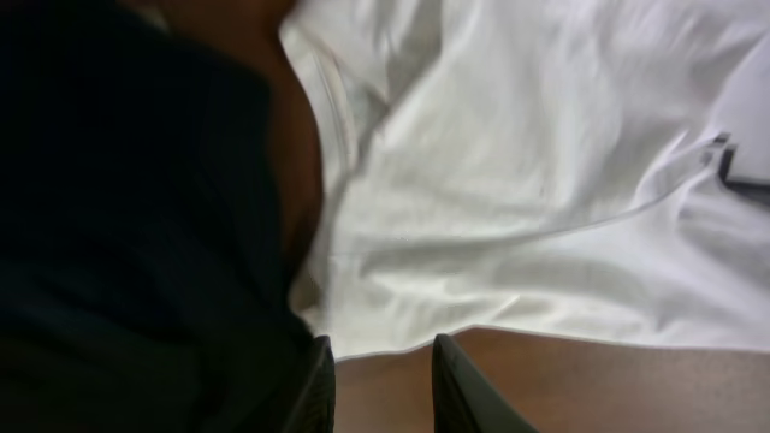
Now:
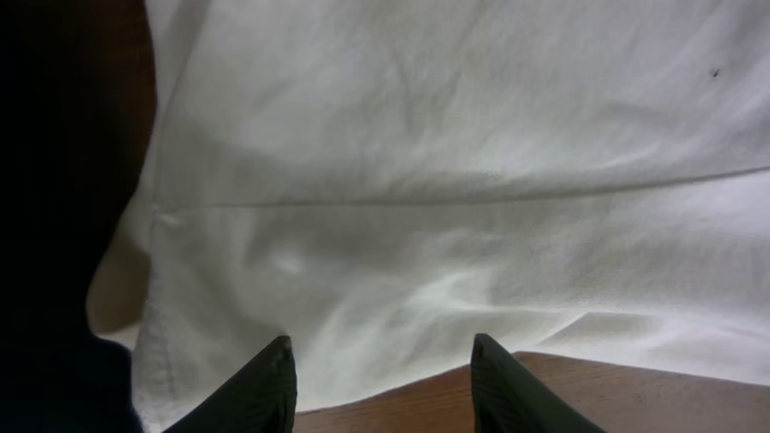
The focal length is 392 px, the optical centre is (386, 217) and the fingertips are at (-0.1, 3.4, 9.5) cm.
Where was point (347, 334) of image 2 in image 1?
[401, 311]
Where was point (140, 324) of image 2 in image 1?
[316, 308]
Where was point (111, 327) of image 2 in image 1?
[300, 309]
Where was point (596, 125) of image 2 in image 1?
[496, 215]
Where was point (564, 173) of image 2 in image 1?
[487, 234]
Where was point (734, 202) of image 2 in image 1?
[568, 244]
